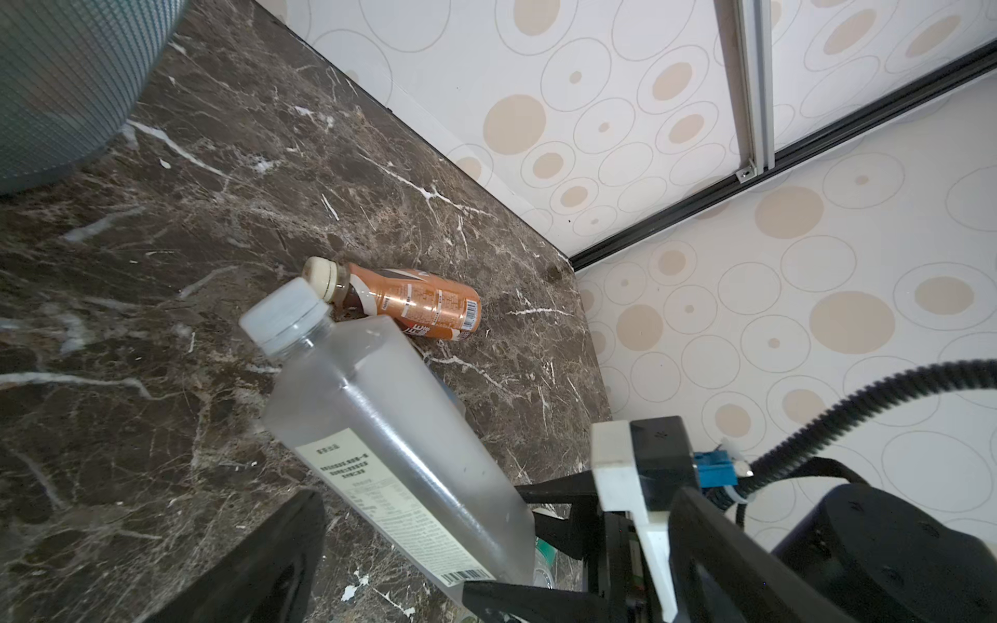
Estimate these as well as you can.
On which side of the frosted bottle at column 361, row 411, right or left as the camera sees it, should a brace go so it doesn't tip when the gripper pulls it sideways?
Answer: right
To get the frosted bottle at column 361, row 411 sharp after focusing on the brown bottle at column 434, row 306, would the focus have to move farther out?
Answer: no
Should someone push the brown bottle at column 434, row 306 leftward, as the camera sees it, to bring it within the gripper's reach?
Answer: no
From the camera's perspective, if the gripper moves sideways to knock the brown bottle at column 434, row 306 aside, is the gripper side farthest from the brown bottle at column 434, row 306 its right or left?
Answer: right
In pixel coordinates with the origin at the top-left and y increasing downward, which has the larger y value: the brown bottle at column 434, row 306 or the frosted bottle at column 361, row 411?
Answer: the frosted bottle
